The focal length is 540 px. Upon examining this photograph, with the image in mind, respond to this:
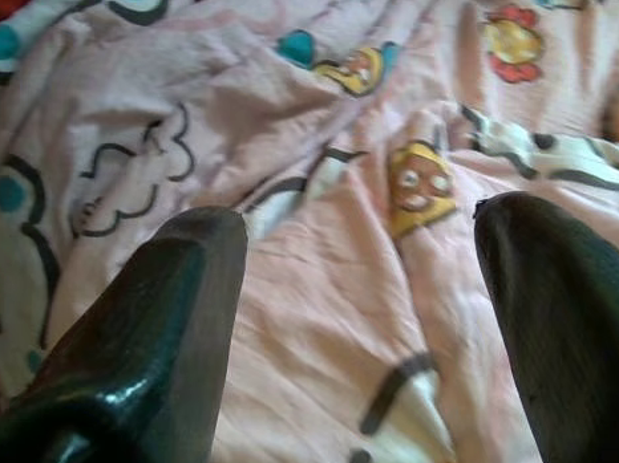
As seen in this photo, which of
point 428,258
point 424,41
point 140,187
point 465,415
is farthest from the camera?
point 424,41

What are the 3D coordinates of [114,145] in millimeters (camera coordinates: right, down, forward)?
(-143, -63, 400)

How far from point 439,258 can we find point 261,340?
112mm

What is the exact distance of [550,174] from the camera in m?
0.400

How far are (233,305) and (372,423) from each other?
0.192 m

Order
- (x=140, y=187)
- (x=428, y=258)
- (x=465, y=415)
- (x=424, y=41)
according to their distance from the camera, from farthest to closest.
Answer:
(x=424, y=41) > (x=140, y=187) > (x=428, y=258) > (x=465, y=415)

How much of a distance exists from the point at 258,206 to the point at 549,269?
328mm

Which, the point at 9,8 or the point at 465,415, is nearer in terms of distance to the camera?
the point at 465,415

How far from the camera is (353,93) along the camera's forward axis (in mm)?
446

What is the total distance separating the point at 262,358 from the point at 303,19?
32.0cm

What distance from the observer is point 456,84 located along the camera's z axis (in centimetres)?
50.5

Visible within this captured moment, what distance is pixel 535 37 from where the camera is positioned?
1.889ft

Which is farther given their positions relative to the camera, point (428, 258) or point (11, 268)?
point (11, 268)

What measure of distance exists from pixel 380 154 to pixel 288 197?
0.075 m

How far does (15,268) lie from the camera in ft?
1.356

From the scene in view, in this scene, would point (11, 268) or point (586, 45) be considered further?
point (586, 45)

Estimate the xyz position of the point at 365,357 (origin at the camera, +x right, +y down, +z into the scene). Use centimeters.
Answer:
(2.9, 6.7, 27.9)

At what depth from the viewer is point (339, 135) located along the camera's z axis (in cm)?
43.4

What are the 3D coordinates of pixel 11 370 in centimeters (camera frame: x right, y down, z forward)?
(-24.7, 11.6, 45.7)

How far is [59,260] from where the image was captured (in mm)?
399

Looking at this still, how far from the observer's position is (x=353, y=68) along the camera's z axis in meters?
0.457

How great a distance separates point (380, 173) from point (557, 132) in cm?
20.8

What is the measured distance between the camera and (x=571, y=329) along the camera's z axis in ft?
0.214
